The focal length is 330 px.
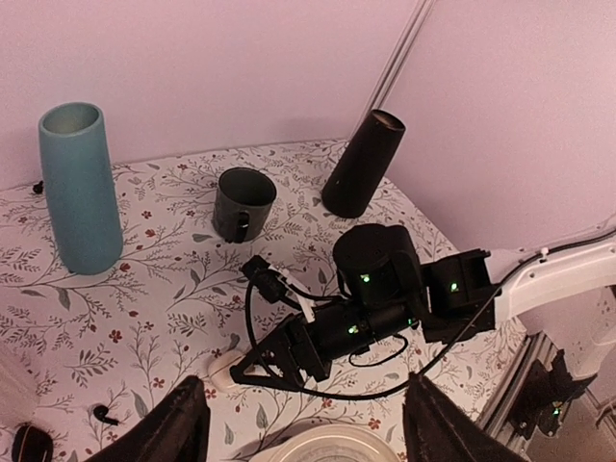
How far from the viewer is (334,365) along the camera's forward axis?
42.2 centimetres

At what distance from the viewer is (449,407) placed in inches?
2.78

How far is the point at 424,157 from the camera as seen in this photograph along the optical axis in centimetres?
80.0

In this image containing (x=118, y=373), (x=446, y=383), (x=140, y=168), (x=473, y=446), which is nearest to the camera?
(x=473, y=446)

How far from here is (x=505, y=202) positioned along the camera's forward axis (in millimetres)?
662

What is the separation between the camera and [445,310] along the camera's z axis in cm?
28.1

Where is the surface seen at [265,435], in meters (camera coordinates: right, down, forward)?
(-0.047, 0.241, 0.325)

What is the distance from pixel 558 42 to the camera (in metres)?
0.47

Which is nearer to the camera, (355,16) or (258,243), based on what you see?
(258,243)

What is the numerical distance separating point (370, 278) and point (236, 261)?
0.27 meters

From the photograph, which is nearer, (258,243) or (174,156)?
(258,243)

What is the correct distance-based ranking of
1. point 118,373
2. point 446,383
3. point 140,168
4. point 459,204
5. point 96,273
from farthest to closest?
1. point 459,204
2. point 140,168
3. point 446,383
4. point 96,273
5. point 118,373

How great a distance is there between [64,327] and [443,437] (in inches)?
16.64

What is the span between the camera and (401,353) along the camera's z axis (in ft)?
1.55

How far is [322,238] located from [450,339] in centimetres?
34.4

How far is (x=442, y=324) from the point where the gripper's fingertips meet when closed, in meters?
0.23

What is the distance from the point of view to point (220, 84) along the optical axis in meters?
0.56

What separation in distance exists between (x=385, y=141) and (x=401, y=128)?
0.04 m

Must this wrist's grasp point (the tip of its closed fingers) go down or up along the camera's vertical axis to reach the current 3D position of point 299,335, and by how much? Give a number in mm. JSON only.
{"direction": "down", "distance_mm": 51}

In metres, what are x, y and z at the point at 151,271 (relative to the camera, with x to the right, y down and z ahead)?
(-0.214, 0.063, 0.422)

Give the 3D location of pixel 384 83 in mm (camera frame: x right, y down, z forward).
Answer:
(212, -384, 808)

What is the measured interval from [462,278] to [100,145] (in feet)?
1.26

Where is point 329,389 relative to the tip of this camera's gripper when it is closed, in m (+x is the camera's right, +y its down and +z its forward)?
(0.031, 0.161, 0.301)

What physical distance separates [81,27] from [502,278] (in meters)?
0.60

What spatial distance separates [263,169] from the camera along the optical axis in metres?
0.68

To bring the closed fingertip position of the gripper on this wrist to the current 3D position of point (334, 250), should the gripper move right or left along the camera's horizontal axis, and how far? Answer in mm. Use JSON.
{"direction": "right", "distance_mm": 26}

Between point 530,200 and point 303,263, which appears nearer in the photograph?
point 303,263
